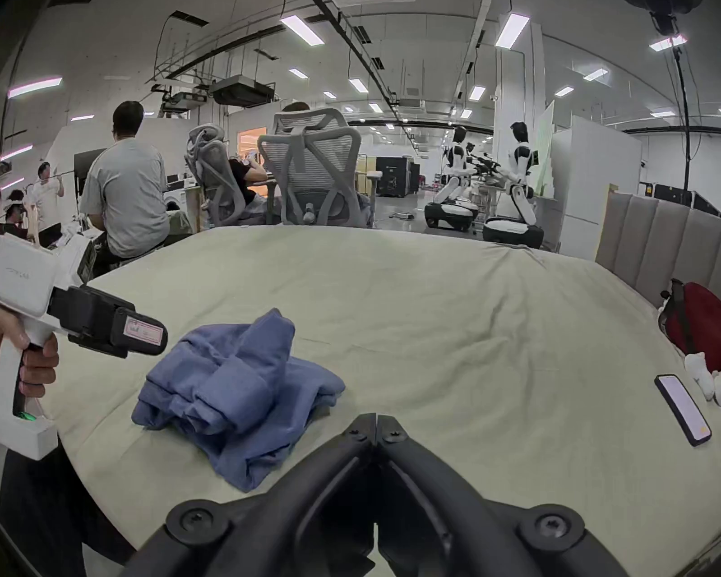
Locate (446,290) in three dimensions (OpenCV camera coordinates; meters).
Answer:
(0.183, 0.004, 0.530)

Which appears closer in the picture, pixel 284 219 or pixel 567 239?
pixel 284 219

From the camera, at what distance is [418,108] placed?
6.54 meters

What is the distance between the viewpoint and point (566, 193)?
218.2cm

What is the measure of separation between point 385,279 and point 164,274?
66.5 cm

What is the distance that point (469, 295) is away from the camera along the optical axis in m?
0.51

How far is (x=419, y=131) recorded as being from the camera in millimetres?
6586

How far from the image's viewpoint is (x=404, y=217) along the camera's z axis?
167.04 inches

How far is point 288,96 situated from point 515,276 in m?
8.49

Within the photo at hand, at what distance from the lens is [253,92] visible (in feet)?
16.96

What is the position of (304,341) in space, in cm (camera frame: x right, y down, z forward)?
(-8.3, 7.7, 36.8)

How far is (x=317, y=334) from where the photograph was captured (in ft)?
1.26

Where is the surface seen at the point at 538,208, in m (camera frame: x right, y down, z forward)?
(2.385, -1.134, 2.840)

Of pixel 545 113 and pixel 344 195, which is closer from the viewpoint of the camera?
pixel 344 195

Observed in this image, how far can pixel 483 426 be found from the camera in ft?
0.73

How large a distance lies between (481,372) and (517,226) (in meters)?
2.82

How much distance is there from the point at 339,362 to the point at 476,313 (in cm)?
27.3

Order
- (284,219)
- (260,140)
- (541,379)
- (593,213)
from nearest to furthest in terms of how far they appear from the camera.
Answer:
(541,379) < (260,140) < (284,219) < (593,213)

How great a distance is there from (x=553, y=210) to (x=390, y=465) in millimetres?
3611

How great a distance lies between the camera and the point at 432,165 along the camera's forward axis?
6690 millimetres

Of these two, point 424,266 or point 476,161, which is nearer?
point 424,266

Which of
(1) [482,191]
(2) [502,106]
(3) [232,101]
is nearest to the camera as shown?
(1) [482,191]

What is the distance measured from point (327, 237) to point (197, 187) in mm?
2002
